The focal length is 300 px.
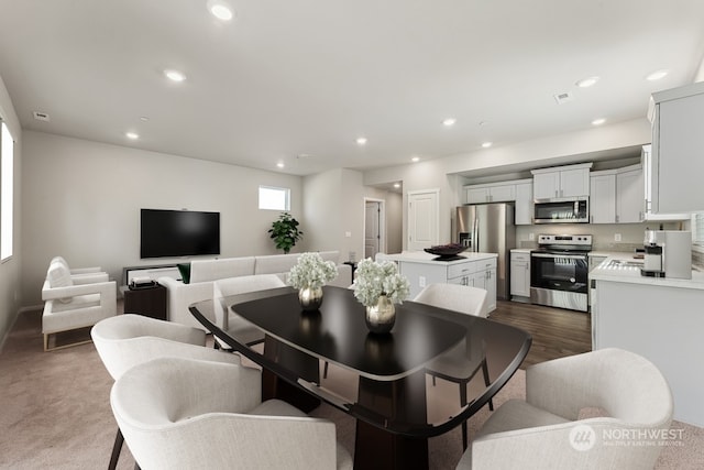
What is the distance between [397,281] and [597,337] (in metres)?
1.95

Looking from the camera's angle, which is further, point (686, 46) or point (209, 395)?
point (686, 46)

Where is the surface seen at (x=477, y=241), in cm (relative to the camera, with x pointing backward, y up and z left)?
(-554, -12, -235)

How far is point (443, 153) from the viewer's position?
5.70 metres

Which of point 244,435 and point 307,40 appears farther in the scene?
point 307,40

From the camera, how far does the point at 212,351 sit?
1502 mm

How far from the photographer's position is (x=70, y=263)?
4820mm

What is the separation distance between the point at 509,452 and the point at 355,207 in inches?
257

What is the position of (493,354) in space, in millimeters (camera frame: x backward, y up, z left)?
(-1185, -479, -564)

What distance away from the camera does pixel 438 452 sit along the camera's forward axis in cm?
164

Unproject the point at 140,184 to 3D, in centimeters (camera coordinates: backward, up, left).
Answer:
(-545, 93, 389)

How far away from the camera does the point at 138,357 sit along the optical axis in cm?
124

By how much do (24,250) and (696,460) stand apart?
7389 mm

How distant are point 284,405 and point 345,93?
3.00 m

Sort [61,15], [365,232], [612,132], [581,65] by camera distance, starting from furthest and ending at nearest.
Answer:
1. [365,232]
2. [612,132]
3. [581,65]
4. [61,15]

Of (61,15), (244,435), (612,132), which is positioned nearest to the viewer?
(244,435)

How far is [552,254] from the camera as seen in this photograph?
4781 millimetres

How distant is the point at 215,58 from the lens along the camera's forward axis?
257cm

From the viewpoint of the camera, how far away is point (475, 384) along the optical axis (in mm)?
981

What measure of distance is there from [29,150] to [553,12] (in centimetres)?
672

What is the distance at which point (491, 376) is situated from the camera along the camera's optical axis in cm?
101

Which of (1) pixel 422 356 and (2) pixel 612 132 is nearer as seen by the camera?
(1) pixel 422 356

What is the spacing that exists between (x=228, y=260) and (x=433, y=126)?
3271 millimetres
